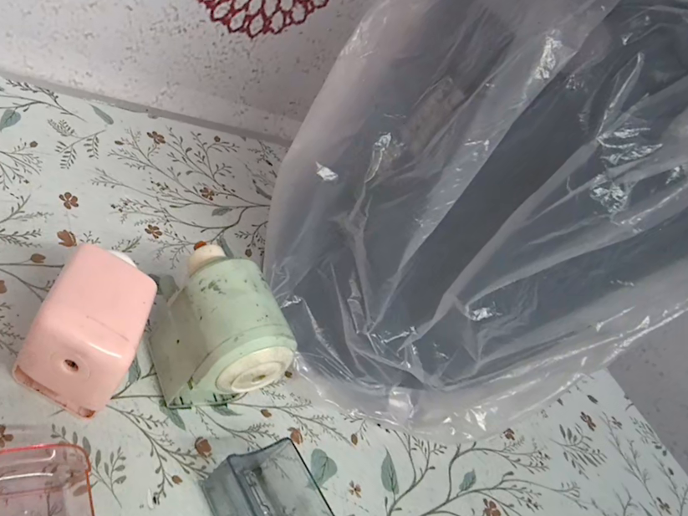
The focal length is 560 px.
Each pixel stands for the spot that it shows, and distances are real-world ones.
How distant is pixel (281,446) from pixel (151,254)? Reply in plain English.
Approximately 16.4 cm.
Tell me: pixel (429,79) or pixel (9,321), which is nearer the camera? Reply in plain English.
Pixel (9,321) is closer.
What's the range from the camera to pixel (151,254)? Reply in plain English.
41.1 cm.
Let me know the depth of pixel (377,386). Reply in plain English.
It's 40.8 cm away.
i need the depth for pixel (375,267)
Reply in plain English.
Around 36.5 cm.
